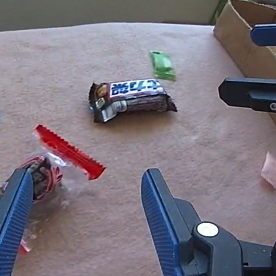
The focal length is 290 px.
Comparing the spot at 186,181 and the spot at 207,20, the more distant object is the spot at 207,20.
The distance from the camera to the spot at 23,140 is 208 millimetres.
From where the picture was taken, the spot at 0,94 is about 225 millimetres away.
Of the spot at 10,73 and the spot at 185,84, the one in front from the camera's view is the spot at 10,73.
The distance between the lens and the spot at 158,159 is 240 millimetres.
